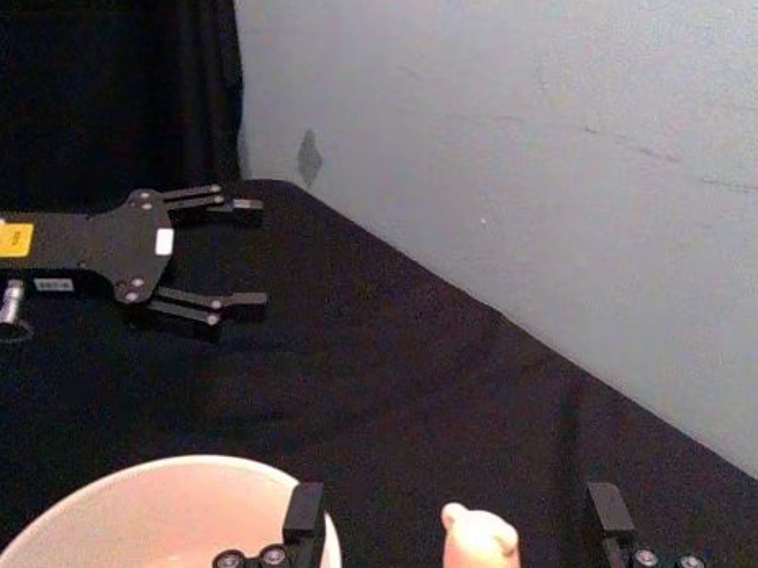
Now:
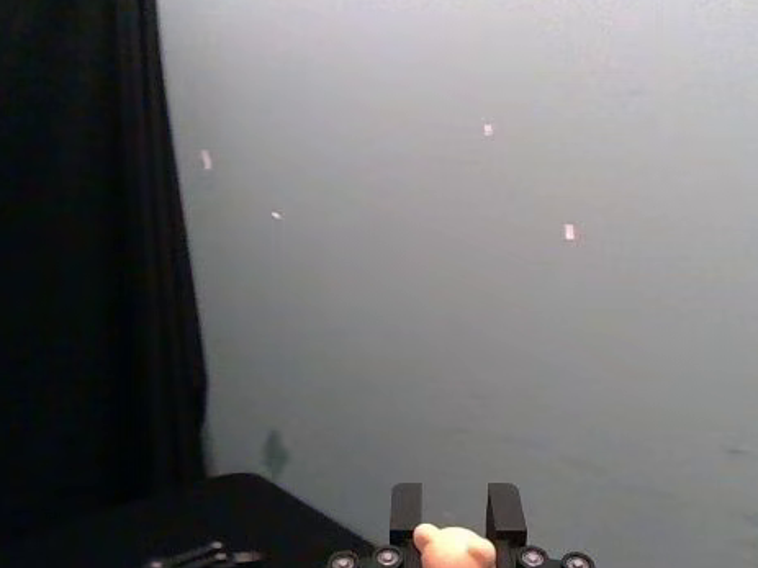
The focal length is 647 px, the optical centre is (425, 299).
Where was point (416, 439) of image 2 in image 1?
[459, 132]
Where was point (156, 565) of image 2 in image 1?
[143, 196]
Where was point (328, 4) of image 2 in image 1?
out of view
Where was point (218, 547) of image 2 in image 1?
[217, 190]
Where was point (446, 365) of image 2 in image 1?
[503, 35]
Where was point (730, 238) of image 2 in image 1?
out of view
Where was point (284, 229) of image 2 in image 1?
out of view
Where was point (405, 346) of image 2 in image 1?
[457, 14]
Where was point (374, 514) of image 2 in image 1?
[406, 221]
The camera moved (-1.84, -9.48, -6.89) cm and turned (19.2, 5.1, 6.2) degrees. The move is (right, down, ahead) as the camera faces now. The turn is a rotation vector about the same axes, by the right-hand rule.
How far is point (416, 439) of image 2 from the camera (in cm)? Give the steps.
Same point in image 1: (459, 132)
Lens distortion: small
Corrected for the turn = (459, 132) rotated by (-19.2, -5.1, -6.2) degrees = (395, 353)
Parallax in y = 353 − 439 = -86 px
Pixels from centre = 353 − 299 = 54 px
Depth = (focal length × move down − pixels from centre × move ahead) / parallax = (647 × (-9.48) − 54 × (-6.89)) / (-86) = (-6133.56 − (-372.06)) / (-86) = -5761.5 / (-86) = 67.0 cm
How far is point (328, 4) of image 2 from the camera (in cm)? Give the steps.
Same point in image 1: out of view, so can't triangulate
Estimated depth ≈ 67.1 cm
